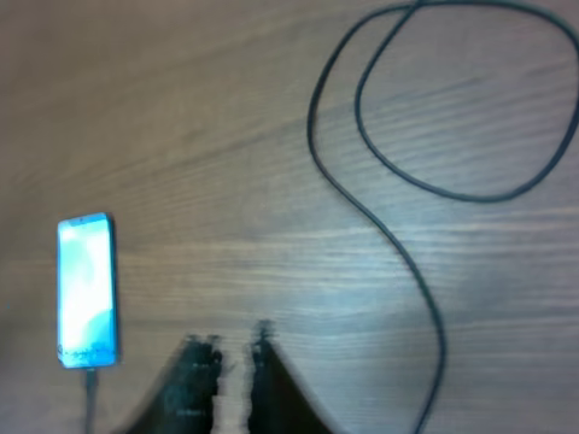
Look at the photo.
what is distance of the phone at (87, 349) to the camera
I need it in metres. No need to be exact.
0.41
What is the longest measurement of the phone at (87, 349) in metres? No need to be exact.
0.16
